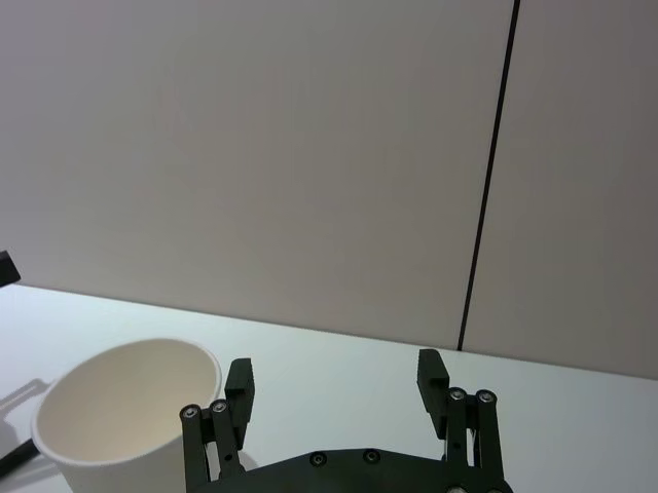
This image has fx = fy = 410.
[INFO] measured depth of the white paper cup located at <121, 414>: 0.245 m
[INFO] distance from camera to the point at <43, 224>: 0.493 m
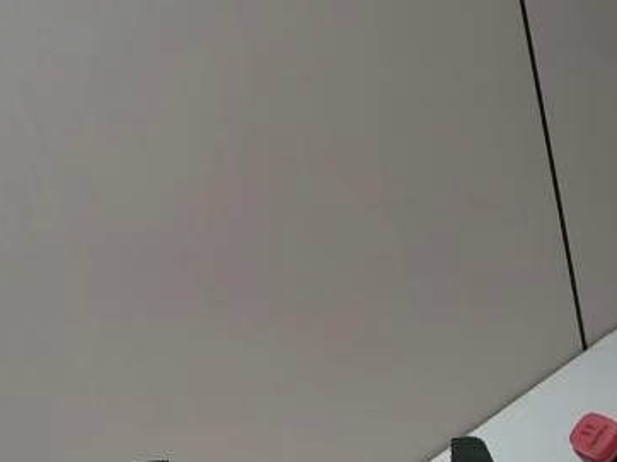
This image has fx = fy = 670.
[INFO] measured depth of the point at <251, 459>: 0.375 m
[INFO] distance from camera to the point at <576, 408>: 0.458 m
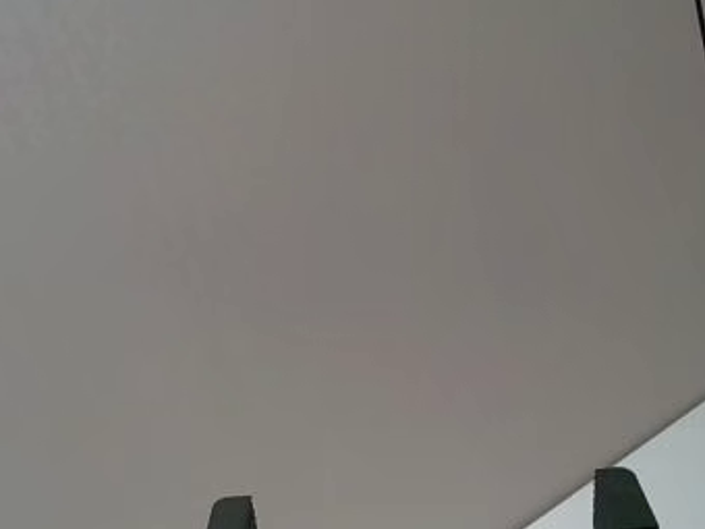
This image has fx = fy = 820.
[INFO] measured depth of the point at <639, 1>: 0.414 m
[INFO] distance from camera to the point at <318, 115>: 0.346 m
